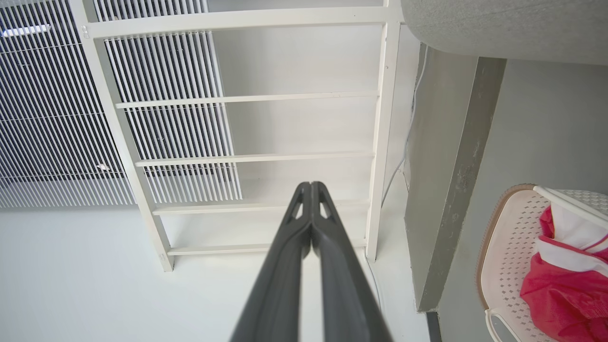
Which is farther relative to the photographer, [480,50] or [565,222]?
[565,222]

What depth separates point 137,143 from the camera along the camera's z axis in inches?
31.10

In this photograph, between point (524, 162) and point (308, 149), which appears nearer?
point (524, 162)

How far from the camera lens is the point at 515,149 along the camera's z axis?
519mm

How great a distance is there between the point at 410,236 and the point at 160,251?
1.01m

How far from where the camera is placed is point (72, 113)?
34.02 inches

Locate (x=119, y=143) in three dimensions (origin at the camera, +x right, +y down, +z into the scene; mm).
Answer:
(-598, -82, 734)

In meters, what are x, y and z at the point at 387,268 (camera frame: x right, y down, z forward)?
(0.335, 0.407, 0.941)

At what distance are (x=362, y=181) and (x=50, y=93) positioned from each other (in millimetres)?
1294

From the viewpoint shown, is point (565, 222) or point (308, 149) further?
point (308, 149)

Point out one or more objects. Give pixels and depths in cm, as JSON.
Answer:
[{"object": "laundry basket", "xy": [506, 242], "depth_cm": 43.5}]

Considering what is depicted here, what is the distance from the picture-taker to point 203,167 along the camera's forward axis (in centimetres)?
85.2

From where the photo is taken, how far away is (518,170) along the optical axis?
1.679 ft

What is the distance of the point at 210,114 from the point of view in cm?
76.9

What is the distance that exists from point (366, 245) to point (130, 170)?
0.90 meters

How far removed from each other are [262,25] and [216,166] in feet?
1.63

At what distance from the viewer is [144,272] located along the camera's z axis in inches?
37.83

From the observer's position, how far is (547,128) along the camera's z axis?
0.44m
